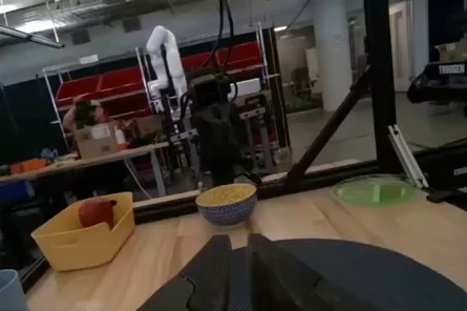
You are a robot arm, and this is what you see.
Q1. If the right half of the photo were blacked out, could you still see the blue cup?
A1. Yes.

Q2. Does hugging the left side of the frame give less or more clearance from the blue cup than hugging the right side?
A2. Less.

